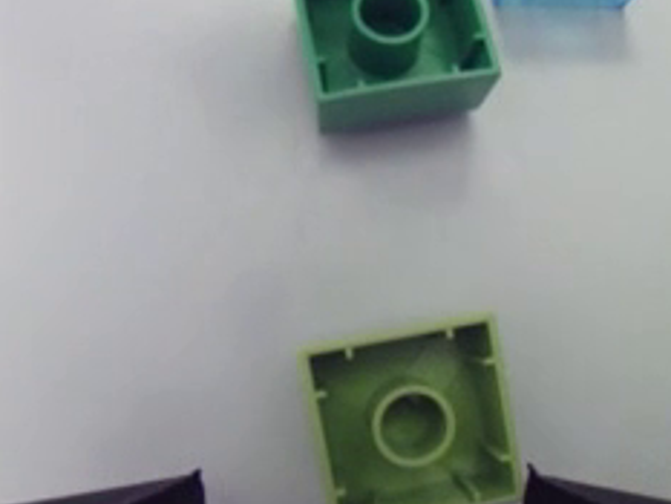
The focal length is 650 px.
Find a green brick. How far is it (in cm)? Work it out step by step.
Location: (410, 407)
Endpoints: (320, 443), (507, 407)
Apparent span = sqrt((507 - 320)^2 + (443 - 407)^2) = 190 px
Actual span: about 3.2 cm
Distance from the camera = focal length * actual span / apparent span = 650 * 3.2 / 190 = 10.9 cm
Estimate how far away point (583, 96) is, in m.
0.127
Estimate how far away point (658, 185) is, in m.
0.127
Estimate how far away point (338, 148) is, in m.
0.124
